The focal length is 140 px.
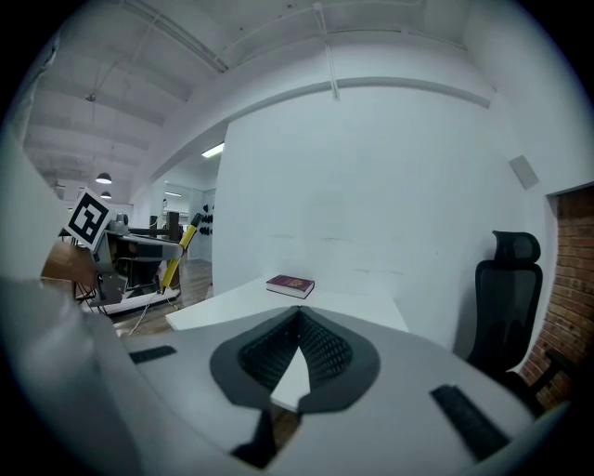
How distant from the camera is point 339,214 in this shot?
735 mm

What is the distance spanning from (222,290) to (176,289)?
1449 millimetres

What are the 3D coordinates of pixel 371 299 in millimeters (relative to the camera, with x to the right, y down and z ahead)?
(364, 314, 625)

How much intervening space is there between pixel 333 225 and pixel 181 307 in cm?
228.9

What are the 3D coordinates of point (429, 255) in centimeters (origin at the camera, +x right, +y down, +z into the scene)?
(65.9, 9.1, 55.7)

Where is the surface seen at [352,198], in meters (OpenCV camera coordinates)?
(0.283, -0.207, 0.709)

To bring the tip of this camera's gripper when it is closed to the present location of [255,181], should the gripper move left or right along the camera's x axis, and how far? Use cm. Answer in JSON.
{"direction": "left", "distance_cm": 30.8}

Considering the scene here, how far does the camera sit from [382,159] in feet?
2.104

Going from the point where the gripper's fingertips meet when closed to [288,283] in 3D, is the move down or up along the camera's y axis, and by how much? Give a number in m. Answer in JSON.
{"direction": "down", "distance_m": 0.192}

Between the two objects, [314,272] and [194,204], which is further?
[194,204]

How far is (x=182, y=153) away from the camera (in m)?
1.595

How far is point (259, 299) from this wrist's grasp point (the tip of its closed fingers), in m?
0.589

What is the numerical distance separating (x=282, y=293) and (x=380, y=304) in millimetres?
483

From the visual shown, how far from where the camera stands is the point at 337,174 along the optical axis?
0.737 m

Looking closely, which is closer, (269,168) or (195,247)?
(269,168)

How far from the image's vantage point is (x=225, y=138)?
3.667 feet

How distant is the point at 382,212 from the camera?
0.650 meters

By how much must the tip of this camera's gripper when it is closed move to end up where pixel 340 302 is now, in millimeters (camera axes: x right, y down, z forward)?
(200, 255, 506)

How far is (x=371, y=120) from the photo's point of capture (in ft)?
2.131

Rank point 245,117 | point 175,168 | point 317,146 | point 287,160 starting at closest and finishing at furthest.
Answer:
point 317,146 < point 287,160 < point 245,117 < point 175,168

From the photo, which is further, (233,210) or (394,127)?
(233,210)

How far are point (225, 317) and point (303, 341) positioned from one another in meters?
0.489

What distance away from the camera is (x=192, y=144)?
1425 millimetres

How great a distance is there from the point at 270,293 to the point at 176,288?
2.137 meters

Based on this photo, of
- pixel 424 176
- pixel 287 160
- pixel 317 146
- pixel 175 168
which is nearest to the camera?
pixel 424 176

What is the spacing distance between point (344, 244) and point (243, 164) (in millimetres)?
969

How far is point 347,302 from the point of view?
61.1 cm
